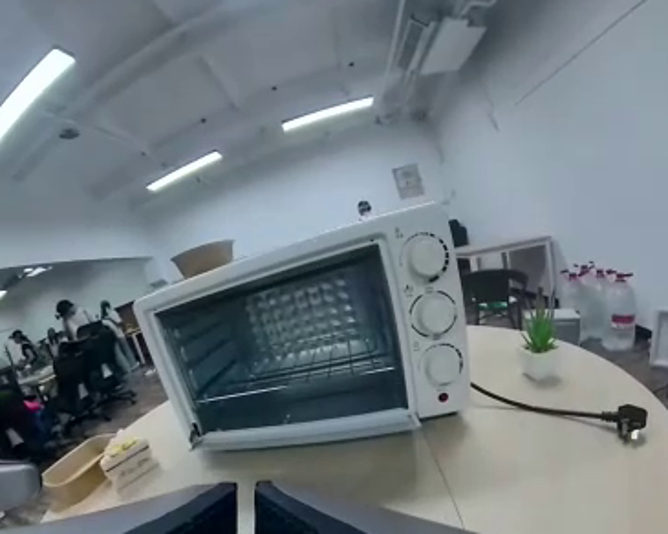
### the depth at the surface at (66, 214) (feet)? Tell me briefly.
It's 9.5 ft away.

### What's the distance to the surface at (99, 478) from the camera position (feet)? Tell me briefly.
Depth: 0.8 ft.

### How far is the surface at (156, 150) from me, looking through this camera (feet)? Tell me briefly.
Depth: 12.0 ft.

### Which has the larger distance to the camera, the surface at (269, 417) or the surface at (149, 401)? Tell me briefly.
The surface at (149, 401), by depth.

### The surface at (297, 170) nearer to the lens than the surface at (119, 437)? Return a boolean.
false

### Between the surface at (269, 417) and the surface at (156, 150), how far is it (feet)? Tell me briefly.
Somewhere around 15.1 ft.

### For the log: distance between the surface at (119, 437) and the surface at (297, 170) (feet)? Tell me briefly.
Approximately 16.5 ft.

